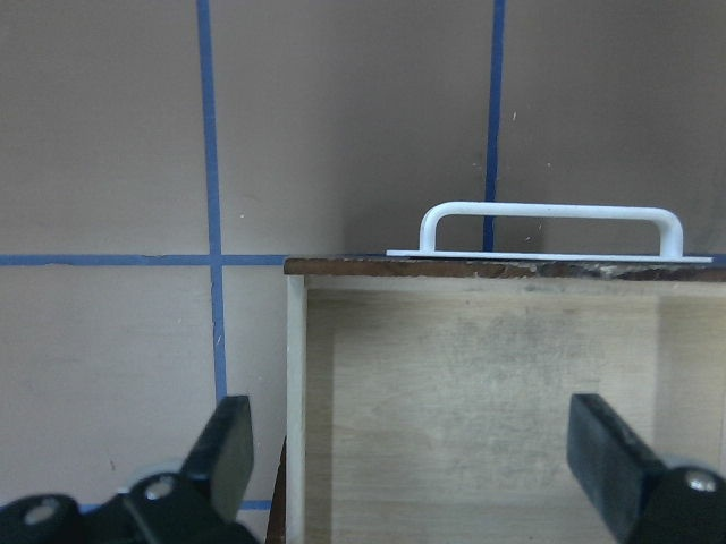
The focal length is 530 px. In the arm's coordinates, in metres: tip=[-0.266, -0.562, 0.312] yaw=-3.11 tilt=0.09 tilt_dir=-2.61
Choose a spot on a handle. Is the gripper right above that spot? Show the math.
Handle: at (669, 226)
Where the gripper would land: (371, 281)
Offset right in the picture ≈ 0.186 m
Offset up in the picture ≈ 0.034 m
Picture right, in the arm's axes = (cos(yaw), sin(yaw)) = (cos(-3.11), sin(-3.11)) = (-1.000, -0.032)
Picture up, in the arm's axes = (-sin(yaw), cos(yaw)) = (0.032, -1.000)
Move = offset right · picture right + offset up · picture up = 0.186 · (-1.000, -0.032) + 0.034 · (0.032, -1.000) = (-0.185, -0.040) m
Goal = tip + move = (-0.266, -0.562) + (-0.185, -0.040) = (-0.451, -0.602) m
Length of the move = √((-0.185)² + (-0.040)²) = 0.189 m
Lined up (within 0.02 m)? 0.189 ≥ 0.02, so no
